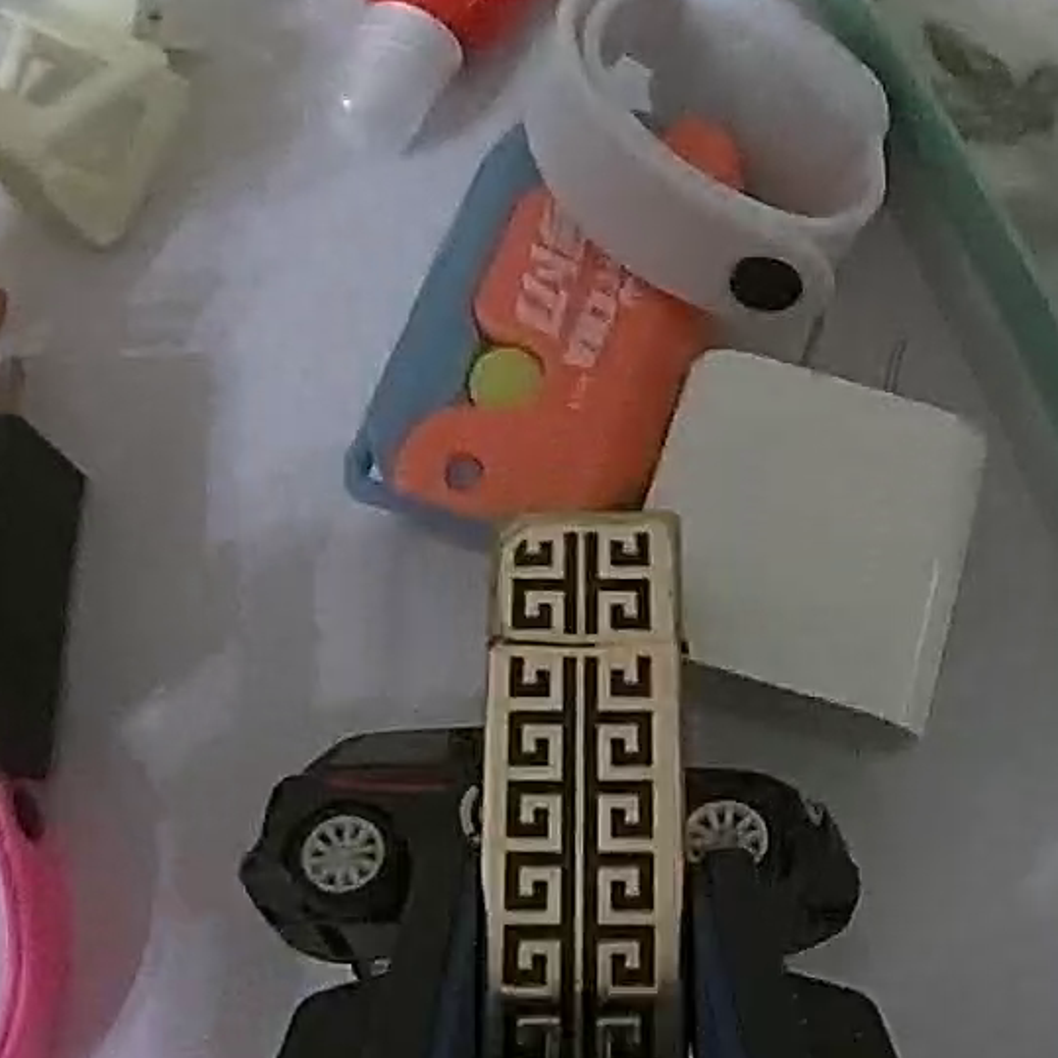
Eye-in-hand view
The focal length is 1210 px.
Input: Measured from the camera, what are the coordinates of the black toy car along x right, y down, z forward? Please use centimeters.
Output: [-2.5, 3.3, 13.8]
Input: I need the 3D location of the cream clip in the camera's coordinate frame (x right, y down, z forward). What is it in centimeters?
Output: [-8.7, -7.8, 17.9]
